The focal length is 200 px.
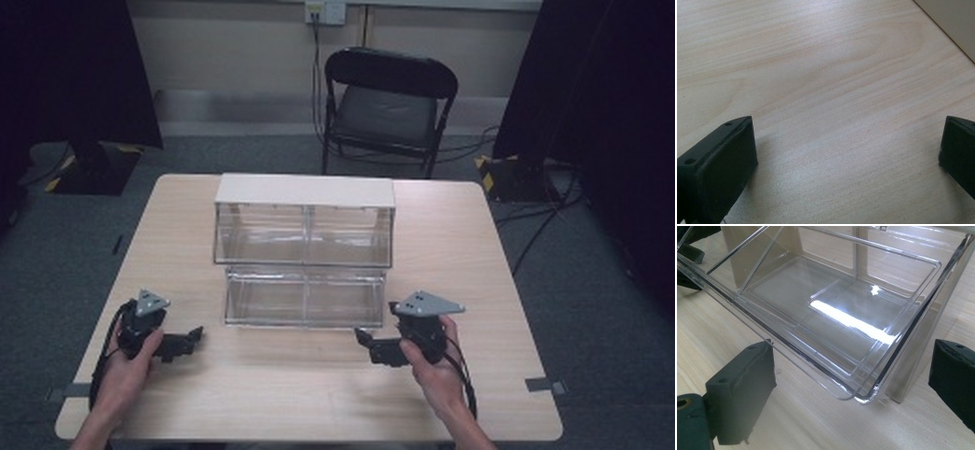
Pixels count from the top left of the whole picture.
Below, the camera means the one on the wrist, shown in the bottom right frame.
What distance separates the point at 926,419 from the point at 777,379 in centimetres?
13.8

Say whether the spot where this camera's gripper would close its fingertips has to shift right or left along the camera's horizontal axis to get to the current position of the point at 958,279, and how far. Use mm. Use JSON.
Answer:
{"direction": "right", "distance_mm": 56}

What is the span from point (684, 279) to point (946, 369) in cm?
34.8

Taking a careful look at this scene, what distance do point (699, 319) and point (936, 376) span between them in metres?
0.29

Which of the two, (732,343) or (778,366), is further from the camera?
(732,343)

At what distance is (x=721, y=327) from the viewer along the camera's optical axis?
0.870ft

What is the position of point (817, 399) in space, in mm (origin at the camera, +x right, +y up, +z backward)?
(-8, -55, -184)

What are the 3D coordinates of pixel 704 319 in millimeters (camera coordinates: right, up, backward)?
(-164, 25, -280)

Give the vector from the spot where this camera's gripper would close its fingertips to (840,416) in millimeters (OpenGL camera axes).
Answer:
(-2, -60, -59)

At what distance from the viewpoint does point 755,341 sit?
0.797 feet

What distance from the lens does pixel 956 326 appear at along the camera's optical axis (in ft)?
0.70

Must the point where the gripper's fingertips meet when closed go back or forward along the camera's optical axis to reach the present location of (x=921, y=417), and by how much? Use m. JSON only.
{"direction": "forward", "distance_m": 0.048}

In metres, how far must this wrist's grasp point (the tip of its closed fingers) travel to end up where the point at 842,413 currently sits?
0.08

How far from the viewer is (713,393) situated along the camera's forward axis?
0.07 m

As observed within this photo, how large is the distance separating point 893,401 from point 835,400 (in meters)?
0.05

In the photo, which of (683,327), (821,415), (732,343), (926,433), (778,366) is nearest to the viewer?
(926,433)

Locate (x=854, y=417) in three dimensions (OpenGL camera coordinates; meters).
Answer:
(0.024, -0.067, -0.169)

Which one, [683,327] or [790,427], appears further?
[683,327]

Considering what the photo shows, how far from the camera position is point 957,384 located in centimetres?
7.9

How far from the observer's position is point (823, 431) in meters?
0.17

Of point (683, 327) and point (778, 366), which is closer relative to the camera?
point (778, 366)

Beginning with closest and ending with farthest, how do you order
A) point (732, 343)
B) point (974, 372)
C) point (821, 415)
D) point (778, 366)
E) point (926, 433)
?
point (974, 372) < point (926, 433) < point (821, 415) < point (778, 366) < point (732, 343)

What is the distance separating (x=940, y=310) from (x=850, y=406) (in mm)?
106

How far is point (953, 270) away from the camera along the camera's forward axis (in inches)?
3.89

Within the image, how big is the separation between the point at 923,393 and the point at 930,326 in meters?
0.08

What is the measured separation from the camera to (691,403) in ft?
0.20

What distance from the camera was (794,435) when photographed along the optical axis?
166 mm
